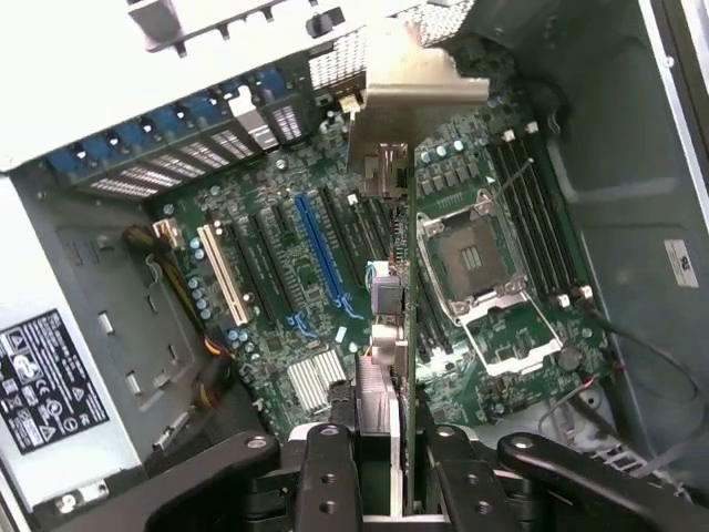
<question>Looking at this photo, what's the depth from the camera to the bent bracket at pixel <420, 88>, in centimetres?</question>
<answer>about 8.1 cm</answer>
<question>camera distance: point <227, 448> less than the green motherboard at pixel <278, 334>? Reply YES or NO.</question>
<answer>YES</answer>
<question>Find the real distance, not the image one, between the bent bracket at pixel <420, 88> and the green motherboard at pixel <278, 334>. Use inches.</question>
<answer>about 12.3 in</answer>
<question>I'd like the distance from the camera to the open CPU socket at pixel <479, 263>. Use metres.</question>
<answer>about 0.371 m</answer>
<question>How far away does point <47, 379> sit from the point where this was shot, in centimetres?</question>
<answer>about 22.3 cm</answer>
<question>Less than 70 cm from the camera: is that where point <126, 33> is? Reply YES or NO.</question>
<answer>YES</answer>
